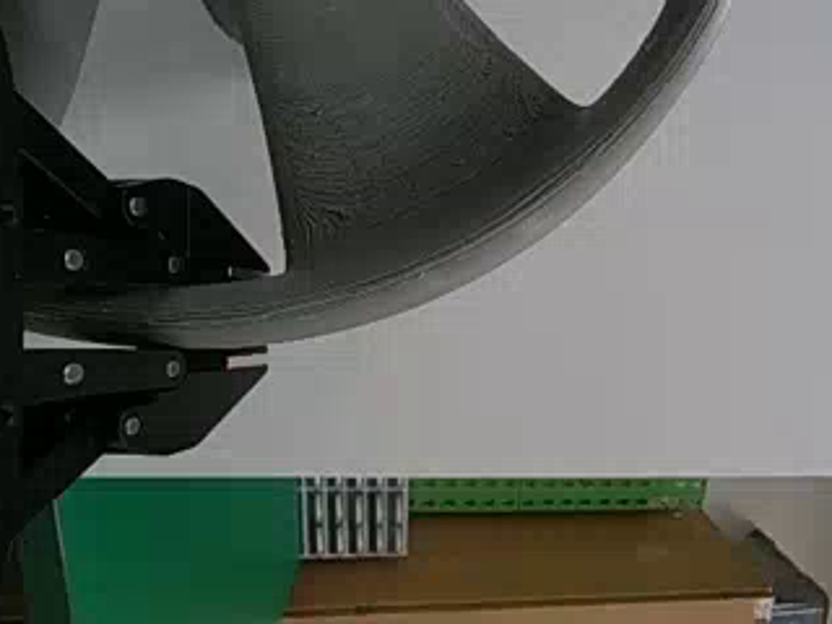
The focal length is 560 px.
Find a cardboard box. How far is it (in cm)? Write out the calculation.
Position in the image: (604, 568)
Edge pixels: (302, 568), (757, 568)
Size in the image = 757 − 302 = 455 px
True size ≈ 100.9 cm
Distance = focal length × true size ÷ size in the image = 560 × 100.9 ÷ 455 = 124.2 cm
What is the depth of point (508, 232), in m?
0.118
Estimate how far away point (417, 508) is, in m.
1.375
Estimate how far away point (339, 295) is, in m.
0.115
